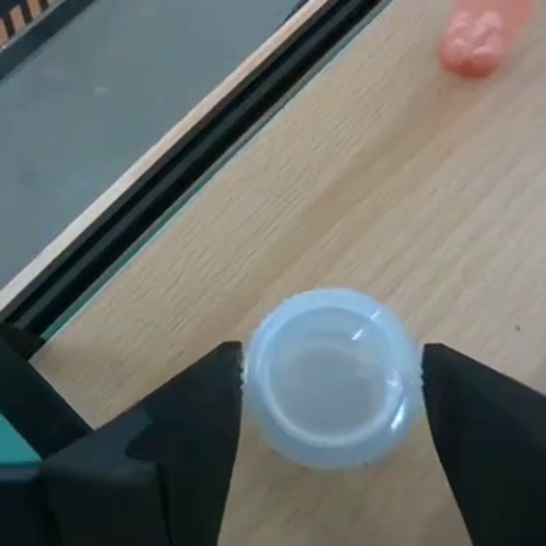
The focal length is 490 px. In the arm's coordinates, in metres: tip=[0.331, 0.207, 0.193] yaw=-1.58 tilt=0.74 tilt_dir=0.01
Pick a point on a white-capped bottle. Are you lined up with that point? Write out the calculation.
White-capped bottle: at (332, 376)
Spot straight below the gripper: (333, 368)
Error right in the image: about 0.000 m
Error up in the image: about -0.002 m
Image right, in the arm's axes = (cos(yaw), sin(yaw)) = (cos(-1.58), sin(-1.58)) = (-0.009, -1.000)
Image up, in the arm's axes = (-sin(yaw), cos(yaw)) = (1.000, -0.009)
Move = error right * image right + error up * image up = 0.000 * (-0.009, -1.000) + (-0.002) * (1.000, -0.009) = (-0.002, 0.000) m
Target = tip + move = (0.331, 0.207) + (-0.002, 0.000) = (0.329, 0.207) m
Distance to move = sqrt((-0.002)^2 + 0.000^2) = 0.002 m
Lined up (within 0.02 m)? 0.002 < 0.02, so yes
